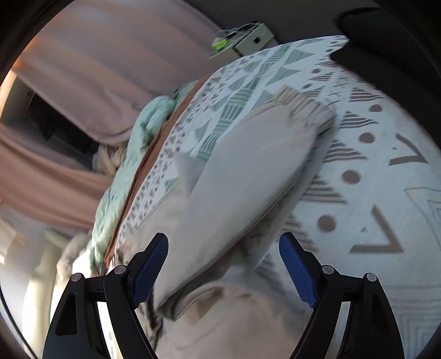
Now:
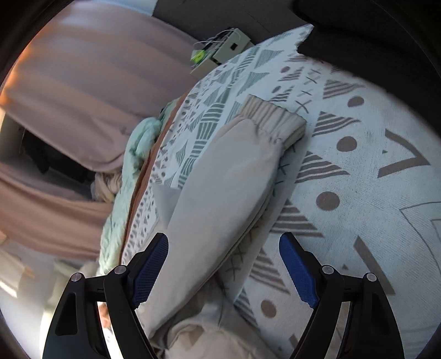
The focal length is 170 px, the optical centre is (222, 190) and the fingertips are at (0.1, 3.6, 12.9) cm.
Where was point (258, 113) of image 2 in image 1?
[293, 102]
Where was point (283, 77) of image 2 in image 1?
[314, 77]
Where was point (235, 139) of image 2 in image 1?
[268, 121]
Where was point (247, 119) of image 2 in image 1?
[282, 106]
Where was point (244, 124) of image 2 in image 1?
[278, 110]
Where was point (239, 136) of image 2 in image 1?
[272, 119]
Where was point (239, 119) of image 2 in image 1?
[273, 104]
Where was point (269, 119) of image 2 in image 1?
[304, 108]
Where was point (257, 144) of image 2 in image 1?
[291, 127]
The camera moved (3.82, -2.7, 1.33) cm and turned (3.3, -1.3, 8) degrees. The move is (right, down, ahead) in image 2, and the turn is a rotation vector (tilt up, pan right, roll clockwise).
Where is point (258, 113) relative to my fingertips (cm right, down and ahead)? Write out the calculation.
Match in image 1: (293, 102)
Lens distortion: too large to triangulate
Depth by eye ≈ 16.3 cm
Right of the camera ≈ 3.8 cm
Down from the camera ≈ -8.1 cm
From the fingertips = (right, down, depth) - fingertips = (3.8, -8.1, 16.3) - (0.1, 3.6, 12.9) = (3.7, -11.7, 3.4) cm
Between the fingers? no
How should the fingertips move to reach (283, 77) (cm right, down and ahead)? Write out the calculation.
Match in image 1: (314, 77)
Lens distortion: too large to triangulate
Depth by eye ≈ 18.4 cm
Right of the camera ≈ 8.3 cm
Down from the camera ≈ -15.4 cm
From the fingertips = (right, down, depth) - fingertips = (8.3, -15.4, 18.4) - (0.1, 3.6, 12.9) = (8.2, -19.0, 5.5) cm
Between the fingers? no
